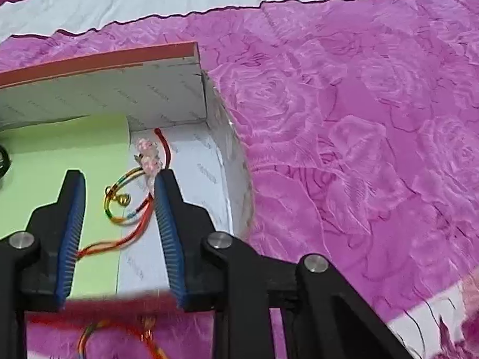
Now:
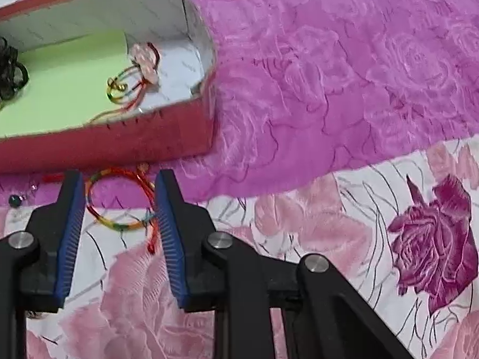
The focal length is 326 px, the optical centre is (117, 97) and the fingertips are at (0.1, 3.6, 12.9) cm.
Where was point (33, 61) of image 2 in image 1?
[16, 141]
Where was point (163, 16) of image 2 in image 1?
[176, 100]
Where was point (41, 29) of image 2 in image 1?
[23, 107]
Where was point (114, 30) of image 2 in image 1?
[113, 113]
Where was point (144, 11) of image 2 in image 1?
[152, 93]
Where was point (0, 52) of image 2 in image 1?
out of view
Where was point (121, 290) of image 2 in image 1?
out of view
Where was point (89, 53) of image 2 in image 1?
[83, 138]
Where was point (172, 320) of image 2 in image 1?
out of view
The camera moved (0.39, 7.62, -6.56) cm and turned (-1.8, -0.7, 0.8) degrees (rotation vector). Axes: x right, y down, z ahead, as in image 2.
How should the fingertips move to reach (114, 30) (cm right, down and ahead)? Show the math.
In image 1: (113, 113)
Lens distortion: small
Corrected for the turn = (113, 113) rotated by (1.8, 0.7, -0.8) degrees = (117, 103)
Parallax in y = 103 - 30 = 73 px
Pixels from centre = 103 - 97 = 6 px
Depth = (focal length × move down - pixels from centre × move ahead) / parallax = (326 × 7.62 - 6 × (-6.56)) / 73 = (2484.12 - (-39.36)) / 73 = 2523.48 / 73 = 34.6 cm
Right of the camera ≈ -0.4 cm
Down from the camera ≈ -7.3 cm
Offset = (right, down, depth) - fingertips = (-0.4, -7.3, 34.6) - (0.1, 3.6, 12.9) = (-0.5, -10.9, 21.7) cm
Is that point where the fingertips would close? no
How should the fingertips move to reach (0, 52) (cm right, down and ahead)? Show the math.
In image 1: out of view, so can't triangulate
Estimated depth ≈ 33.8 cm
Right of the camera ≈ -12.8 cm
Down from the camera ≈ -5.0 cm
Offset = (right, down, depth) - fingertips = (-12.8, -5.0, 33.8) - (0.1, 3.6, 12.9) = (-12.9, -8.6, 20.9) cm
Is that point where the fingertips would close? no
